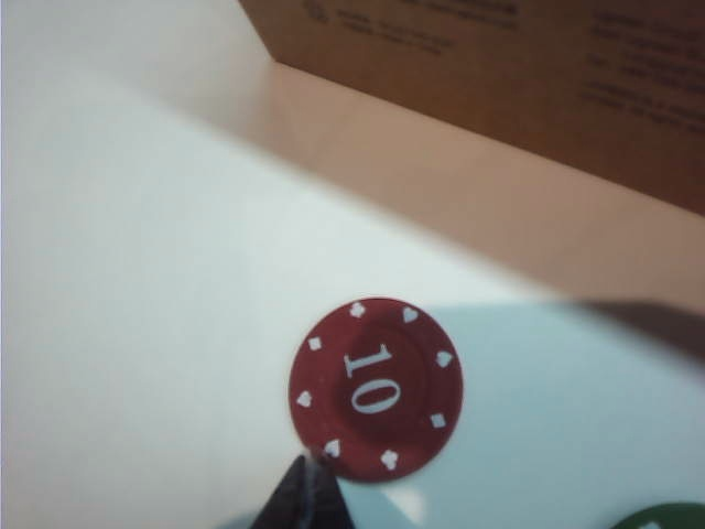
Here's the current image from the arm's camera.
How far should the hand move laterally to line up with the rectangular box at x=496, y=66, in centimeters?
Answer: For the rectangular box at x=496, y=66: 3.5 cm right.
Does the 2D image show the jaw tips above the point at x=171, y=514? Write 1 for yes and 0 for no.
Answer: 1.
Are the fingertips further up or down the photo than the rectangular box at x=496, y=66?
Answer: In the photo, the fingertips appear further down.
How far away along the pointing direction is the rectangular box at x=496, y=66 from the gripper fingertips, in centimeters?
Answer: 4.1 cm in the pointing direction.
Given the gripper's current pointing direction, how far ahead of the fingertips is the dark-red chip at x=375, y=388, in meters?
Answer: 0.016 m ahead.
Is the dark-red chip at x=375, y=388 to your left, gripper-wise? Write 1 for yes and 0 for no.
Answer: 0
